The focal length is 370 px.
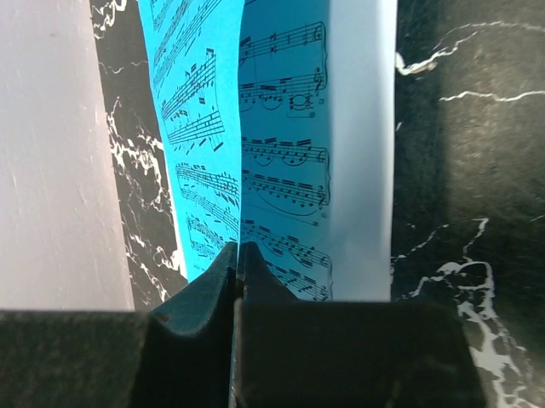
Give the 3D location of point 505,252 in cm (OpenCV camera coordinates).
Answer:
(6.3, 1.3, 10.2)

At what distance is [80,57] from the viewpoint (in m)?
0.40

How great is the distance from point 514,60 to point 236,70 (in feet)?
0.37

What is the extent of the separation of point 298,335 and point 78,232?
0.50 metres

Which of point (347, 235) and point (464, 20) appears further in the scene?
point (347, 235)

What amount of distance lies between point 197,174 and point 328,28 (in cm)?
13.1

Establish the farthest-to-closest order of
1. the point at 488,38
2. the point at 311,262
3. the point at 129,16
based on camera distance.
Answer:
the point at 129,16
the point at 311,262
the point at 488,38

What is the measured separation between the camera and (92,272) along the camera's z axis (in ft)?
1.59

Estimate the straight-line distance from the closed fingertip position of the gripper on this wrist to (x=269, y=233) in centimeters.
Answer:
4.4

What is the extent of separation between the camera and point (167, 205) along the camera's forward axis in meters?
0.31

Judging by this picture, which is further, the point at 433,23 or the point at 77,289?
the point at 77,289

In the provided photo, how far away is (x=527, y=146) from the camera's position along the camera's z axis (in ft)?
0.30

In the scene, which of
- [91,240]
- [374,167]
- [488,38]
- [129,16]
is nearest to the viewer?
[488,38]

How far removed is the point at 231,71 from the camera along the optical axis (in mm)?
174

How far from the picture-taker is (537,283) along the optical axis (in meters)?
0.10

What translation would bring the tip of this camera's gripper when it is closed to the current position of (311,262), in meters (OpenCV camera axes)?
(0.031, 0.008, 0.021)

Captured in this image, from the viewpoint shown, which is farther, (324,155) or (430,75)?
(324,155)

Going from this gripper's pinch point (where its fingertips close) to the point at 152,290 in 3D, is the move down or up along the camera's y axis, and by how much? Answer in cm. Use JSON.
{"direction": "down", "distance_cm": 7.8}

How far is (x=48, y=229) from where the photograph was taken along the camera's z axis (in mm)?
438

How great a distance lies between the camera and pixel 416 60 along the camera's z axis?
110 millimetres

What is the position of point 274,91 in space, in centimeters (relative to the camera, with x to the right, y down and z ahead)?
(0.1, -5.0, 16.5)

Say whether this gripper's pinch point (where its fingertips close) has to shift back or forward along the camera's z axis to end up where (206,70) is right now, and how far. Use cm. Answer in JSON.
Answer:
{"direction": "forward", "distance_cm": 4.6}

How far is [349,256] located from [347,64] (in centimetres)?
7.3

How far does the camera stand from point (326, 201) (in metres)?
0.15

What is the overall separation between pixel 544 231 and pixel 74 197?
1.541 feet

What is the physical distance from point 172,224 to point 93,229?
8.45 inches

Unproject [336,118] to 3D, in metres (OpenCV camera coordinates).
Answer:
(0.024, -0.032, 0.140)
